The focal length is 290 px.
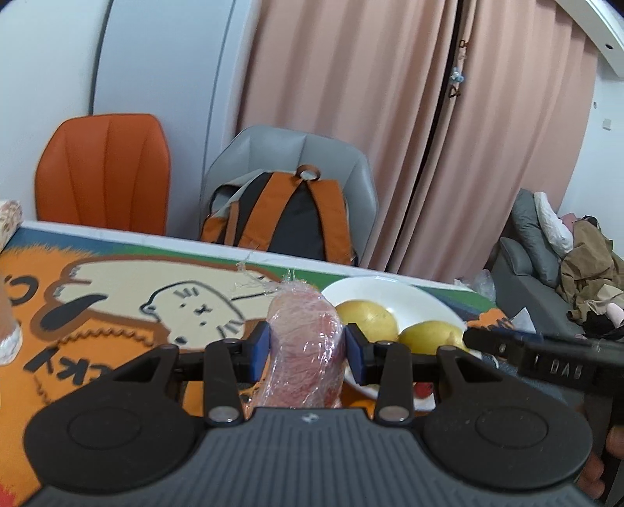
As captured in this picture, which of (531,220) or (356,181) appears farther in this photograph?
(531,220)

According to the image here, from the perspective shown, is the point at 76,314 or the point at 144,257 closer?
the point at 76,314

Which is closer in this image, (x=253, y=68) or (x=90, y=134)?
(x=90, y=134)

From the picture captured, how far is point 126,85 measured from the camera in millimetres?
715

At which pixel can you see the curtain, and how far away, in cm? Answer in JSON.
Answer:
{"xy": [390, 136], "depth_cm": 137.9}

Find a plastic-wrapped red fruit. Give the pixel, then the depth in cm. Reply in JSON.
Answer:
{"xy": [306, 347], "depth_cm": 13.2}

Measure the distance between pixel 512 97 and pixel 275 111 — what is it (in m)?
1.428

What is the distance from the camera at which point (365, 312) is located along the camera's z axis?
10.68 inches

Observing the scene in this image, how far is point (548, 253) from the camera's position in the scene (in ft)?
4.845

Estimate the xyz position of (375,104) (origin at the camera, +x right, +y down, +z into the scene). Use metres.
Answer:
(0.333, -0.779, 1.277)

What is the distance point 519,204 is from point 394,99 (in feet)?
4.058

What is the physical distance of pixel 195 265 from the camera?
384 millimetres

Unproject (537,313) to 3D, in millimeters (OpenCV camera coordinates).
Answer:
(1354, 316, 1304)

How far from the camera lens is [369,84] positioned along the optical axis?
122.4 cm

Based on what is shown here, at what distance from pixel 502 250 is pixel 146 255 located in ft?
6.887

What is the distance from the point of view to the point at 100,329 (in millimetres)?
237

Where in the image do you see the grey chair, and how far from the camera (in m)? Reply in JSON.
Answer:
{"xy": [335, 156], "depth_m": 0.778}

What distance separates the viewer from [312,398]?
0.122 metres

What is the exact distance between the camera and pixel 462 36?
1056 mm

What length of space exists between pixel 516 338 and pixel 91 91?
4.187ft
